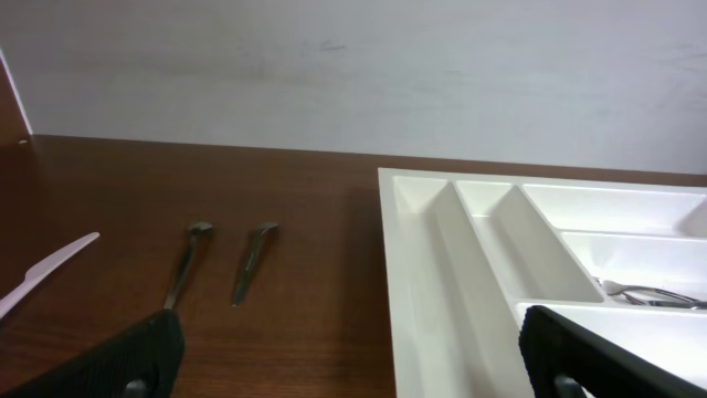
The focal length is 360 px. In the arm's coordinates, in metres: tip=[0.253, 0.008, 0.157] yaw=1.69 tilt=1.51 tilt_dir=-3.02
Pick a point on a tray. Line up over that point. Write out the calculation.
Tray: at (504, 242)
Spot straight below the gripper: below the image
Offset right in the image ≈ 0.190 m
Offset up in the image ≈ 0.282 m
Image right, in the arm's axes = (cos(yaw), sin(yaw)) = (cos(1.69), sin(1.69)) = (-0.119, 0.993)
Image up, in the arm's axes = (-sin(yaw), cos(yaw)) = (-0.993, -0.119)
Move = offset right × image right + offset up × image up = 0.190 × (-0.119, 0.993) + 0.282 × (-0.993, -0.119) = (-0.303, 0.155) m
New position = tip + move = (0.253, 0.008) + (-0.303, 0.155) = (-0.050, 0.163) m
Distance to move = √((-0.303)² + 0.155²) = 0.340 m
Lined up before the move (within 0.02 m)? 0.340 ≥ 0.02, so no
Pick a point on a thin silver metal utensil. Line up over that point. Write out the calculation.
Thin silver metal utensil: at (200, 230)
Spot straight below the gripper: below the image
Offset right in the image ≈ -0.165 m
Offset up in the image ≈ 0.268 m
Image right, in the arm's axes = (cos(yaw), sin(yaw)) = (cos(1.69), sin(1.69)) = (-0.119, 0.993)
Image up, in the arm's axes = (-sin(yaw), cos(yaw)) = (-0.993, -0.119)
Move = offset right × image right + offset up × image up = -0.165 × (-0.119, 0.993) + 0.268 × (-0.993, -0.119) = (-0.246, -0.196) m
New position = tip + move = (0.253, 0.008) + (-0.246, -0.196) = (0.007, -0.188) m
Distance to move = √((-0.246)² + (-0.196)²) = 0.315 m
Lined up before the move (within 0.02 m)? 0.315 ≥ 0.02, so no
